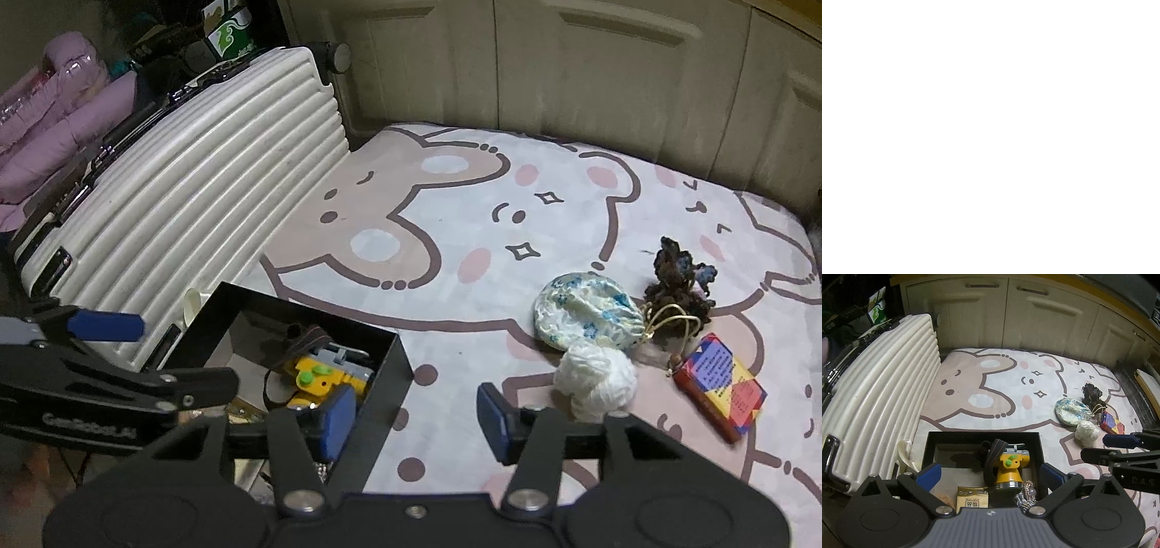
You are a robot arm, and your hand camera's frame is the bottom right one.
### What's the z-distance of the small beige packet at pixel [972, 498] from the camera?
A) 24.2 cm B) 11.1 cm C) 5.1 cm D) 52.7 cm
A

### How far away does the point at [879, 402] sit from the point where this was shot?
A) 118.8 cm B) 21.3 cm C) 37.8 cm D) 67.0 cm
B

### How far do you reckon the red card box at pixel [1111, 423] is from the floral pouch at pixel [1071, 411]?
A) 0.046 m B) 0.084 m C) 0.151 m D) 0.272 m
C

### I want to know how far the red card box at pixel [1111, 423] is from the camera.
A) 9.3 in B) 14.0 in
B

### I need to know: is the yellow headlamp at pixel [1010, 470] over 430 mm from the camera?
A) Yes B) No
B

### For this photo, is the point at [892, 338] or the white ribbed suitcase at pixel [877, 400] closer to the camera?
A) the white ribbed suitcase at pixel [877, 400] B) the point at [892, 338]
A

